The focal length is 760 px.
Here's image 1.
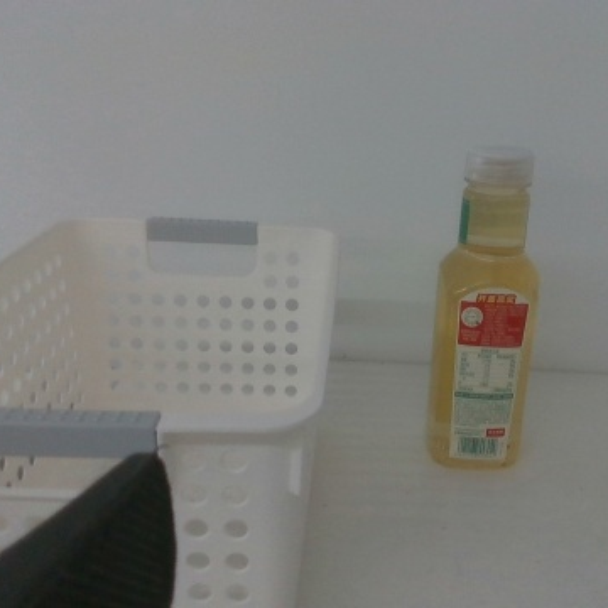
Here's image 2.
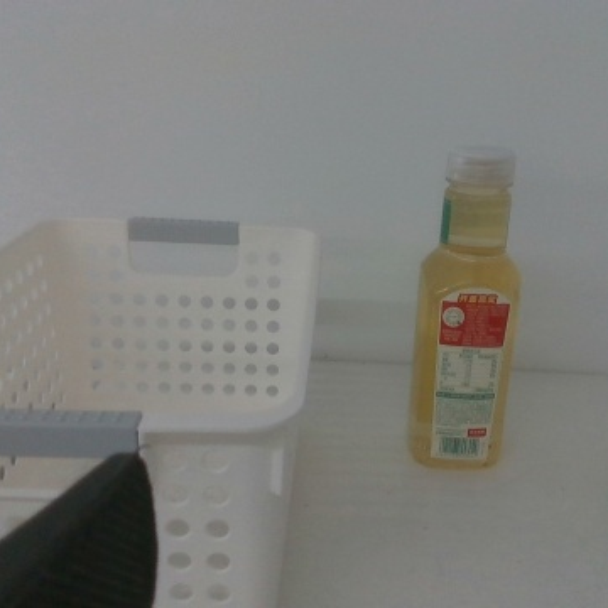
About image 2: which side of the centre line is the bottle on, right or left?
right

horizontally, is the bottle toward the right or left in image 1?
right

